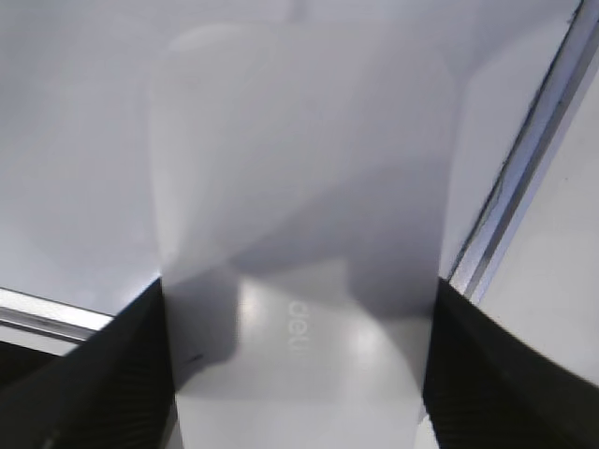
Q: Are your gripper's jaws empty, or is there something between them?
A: There is something between my gripper's jaws.
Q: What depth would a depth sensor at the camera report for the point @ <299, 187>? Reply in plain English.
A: It's 92 millimeters away.
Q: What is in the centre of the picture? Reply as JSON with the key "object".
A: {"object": "pale grey-white rounded rectangular item with small lettering"}
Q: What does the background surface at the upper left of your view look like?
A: It is a smooth, pale grey-white surface with a shiny metallic strip along its lower edge.
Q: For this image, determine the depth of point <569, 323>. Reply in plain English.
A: Roughly 245 millimeters.
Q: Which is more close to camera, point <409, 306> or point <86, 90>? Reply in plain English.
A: Point <409, 306>, I think.
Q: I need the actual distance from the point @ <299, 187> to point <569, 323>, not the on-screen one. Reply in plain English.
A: It comes to 218 millimeters.
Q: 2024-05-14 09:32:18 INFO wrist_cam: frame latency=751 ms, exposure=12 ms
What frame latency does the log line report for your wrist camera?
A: The reported frame latency is 751 ms.
